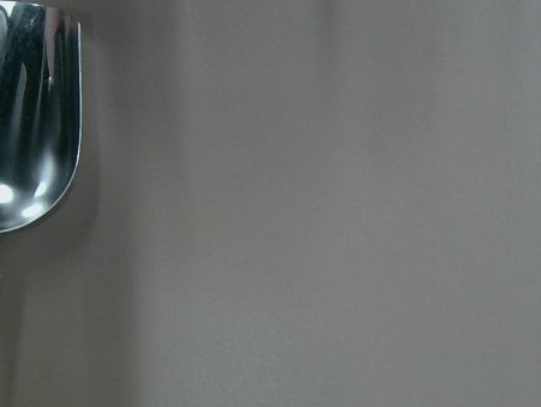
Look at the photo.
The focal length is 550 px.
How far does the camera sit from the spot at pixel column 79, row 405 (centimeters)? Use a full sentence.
The distance from the camera to the spot at pixel column 79, row 405 is 37.4 centimeters.
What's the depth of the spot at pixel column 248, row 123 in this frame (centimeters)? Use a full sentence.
Seen from the camera, the spot at pixel column 248, row 123 lies at a depth of 36.9 centimeters.
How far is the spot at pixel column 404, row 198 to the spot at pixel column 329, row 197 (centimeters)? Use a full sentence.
The real-world distance between the spot at pixel column 404, row 198 and the spot at pixel column 329, row 197 is approximately 5.2 centimeters.
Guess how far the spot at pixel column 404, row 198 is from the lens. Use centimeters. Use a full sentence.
In camera coordinates, the spot at pixel column 404, row 198 has a depth of 37.6 centimeters.
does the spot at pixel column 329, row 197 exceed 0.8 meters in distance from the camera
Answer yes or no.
No.
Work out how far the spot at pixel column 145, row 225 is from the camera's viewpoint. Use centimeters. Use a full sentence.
From the viewpoint of this photo, the spot at pixel column 145, row 225 is 37.0 centimeters away.
